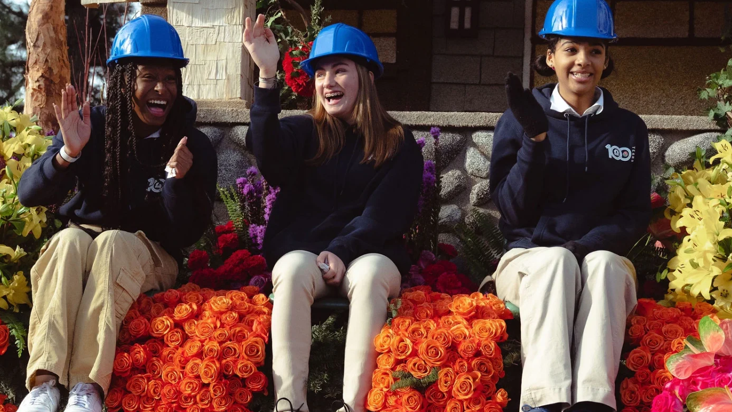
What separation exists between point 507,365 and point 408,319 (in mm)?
374

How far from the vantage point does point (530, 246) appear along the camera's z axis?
3.30 metres

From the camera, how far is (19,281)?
10.7 ft

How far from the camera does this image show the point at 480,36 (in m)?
6.54

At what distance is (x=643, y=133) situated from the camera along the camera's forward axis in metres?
3.49

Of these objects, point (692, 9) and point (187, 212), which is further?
point (692, 9)

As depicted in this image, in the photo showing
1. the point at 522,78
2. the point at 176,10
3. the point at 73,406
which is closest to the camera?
the point at 73,406

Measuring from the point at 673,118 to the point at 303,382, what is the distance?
2.46 metres

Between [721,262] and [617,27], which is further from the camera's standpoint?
[617,27]

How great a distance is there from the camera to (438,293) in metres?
3.32

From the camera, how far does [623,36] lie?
21.6 ft

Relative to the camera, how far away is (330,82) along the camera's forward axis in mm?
3491

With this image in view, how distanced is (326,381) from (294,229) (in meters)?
0.63

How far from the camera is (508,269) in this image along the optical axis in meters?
3.23

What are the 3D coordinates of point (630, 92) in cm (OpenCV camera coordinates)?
(186, -80, 659)

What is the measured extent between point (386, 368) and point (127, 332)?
915 millimetres

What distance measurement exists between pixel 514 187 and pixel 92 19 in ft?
24.2

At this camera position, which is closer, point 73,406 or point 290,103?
point 73,406

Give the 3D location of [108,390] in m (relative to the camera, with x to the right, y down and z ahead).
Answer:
(-0.85, 0.61, 3.06)

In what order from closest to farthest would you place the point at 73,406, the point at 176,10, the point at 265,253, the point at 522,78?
the point at 73,406 → the point at 265,253 → the point at 176,10 → the point at 522,78

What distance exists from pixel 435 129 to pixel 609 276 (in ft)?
5.22

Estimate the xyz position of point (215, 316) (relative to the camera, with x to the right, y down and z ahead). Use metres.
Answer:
(-0.51, 0.37, 3.12)

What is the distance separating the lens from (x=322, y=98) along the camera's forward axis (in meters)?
3.53
